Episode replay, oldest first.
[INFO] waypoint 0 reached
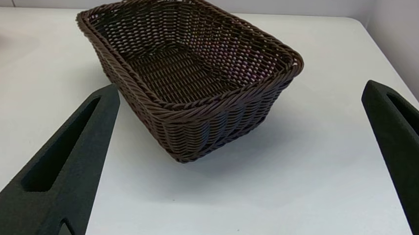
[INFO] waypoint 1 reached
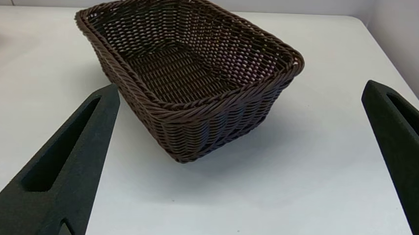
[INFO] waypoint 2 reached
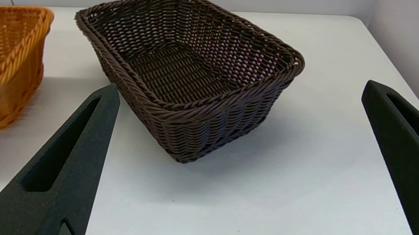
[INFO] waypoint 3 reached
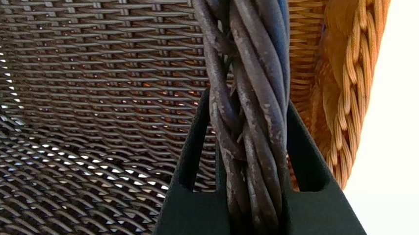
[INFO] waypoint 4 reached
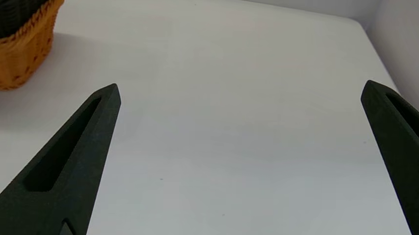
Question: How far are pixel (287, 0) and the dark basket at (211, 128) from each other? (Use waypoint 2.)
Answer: About 46.7 cm.

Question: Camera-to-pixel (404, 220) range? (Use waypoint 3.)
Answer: About 34.6 cm.

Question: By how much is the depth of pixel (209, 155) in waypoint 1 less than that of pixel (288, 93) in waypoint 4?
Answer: 7.8 cm.

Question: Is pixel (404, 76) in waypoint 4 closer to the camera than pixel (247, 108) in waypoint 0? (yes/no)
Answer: No.

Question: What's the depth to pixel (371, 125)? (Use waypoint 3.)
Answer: About 32.3 cm.

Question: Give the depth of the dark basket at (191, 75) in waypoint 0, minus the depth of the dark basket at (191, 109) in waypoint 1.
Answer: 19.2 cm.

